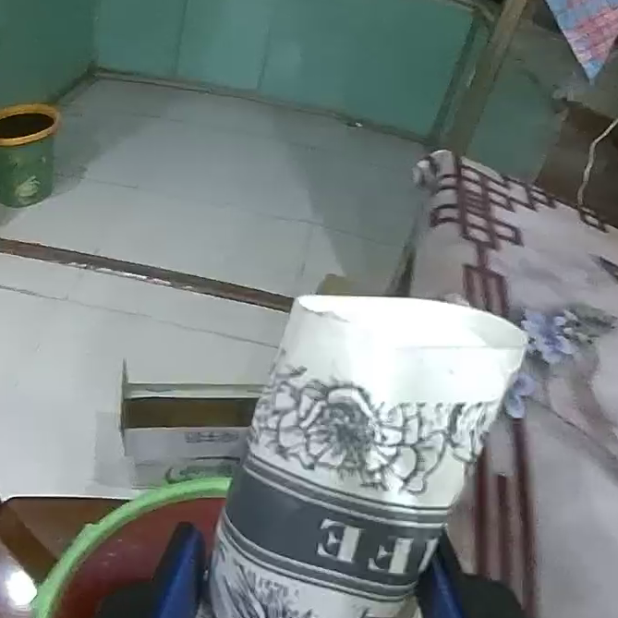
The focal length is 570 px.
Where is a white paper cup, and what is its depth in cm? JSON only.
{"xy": [361, 478], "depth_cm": 9.2}
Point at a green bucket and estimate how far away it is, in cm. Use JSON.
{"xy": [21, 152], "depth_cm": 143.9}
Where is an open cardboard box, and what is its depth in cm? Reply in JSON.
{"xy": [184, 430], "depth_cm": 99.0}
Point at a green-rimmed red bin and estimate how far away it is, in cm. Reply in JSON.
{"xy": [64, 578], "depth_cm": 33.2}
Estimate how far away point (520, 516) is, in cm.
34.4
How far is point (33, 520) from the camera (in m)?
0.597
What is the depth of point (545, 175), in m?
1.204
